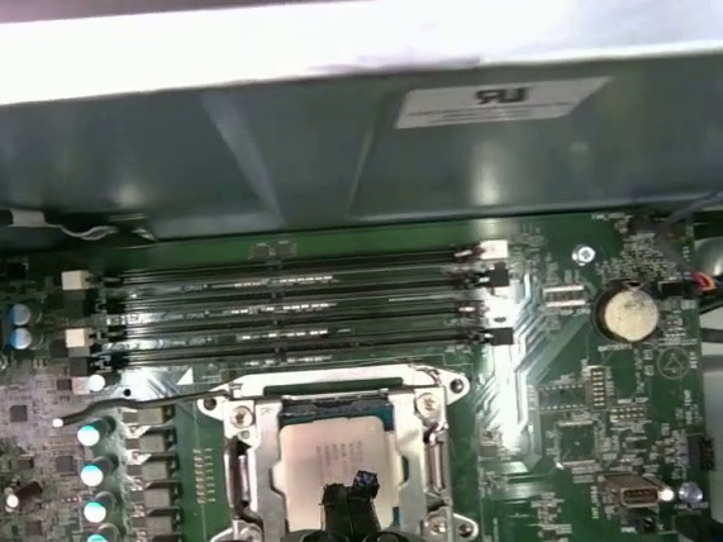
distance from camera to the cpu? about 7.3 inches
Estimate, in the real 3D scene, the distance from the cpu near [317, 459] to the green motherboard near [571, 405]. about 4.0 inches
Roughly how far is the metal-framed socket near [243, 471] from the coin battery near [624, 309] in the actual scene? about 6.2 inches
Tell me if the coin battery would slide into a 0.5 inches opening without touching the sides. nope
